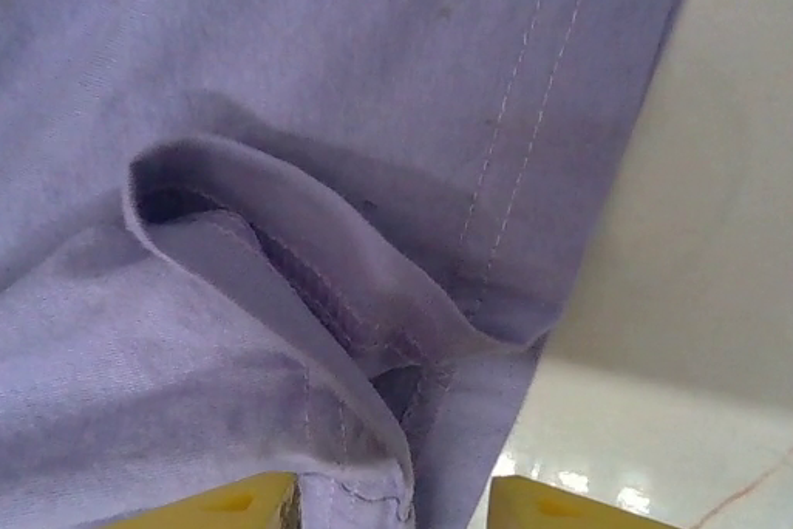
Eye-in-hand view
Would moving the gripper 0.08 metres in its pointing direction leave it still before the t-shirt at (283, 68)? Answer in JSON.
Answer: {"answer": false}
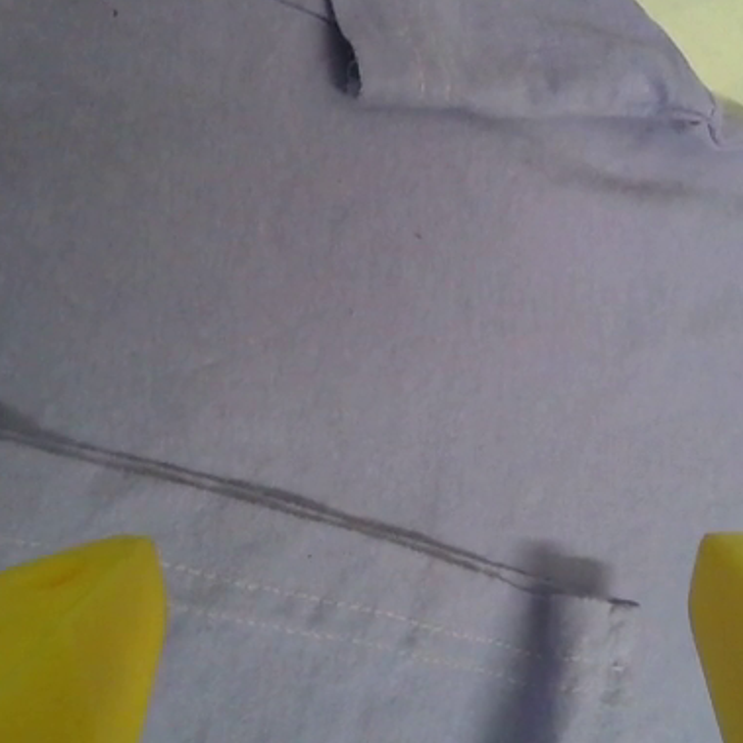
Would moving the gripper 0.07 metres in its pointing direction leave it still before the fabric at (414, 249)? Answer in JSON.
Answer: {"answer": true}
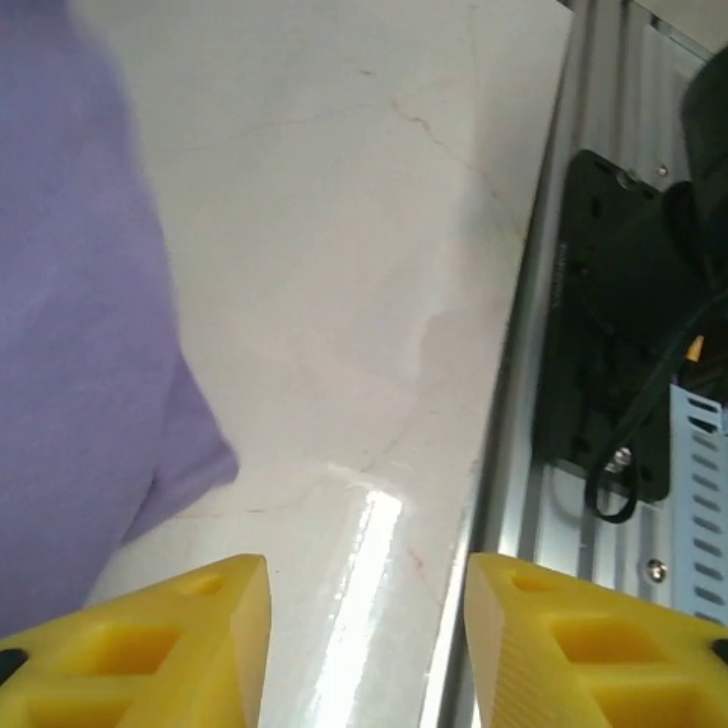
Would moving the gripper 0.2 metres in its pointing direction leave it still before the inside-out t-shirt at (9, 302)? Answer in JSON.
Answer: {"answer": false}
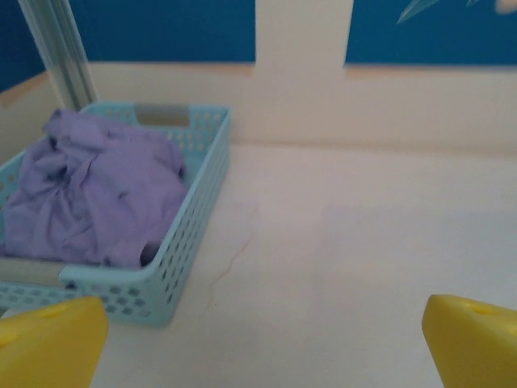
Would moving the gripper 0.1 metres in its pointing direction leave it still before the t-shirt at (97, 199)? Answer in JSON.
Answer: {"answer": true}
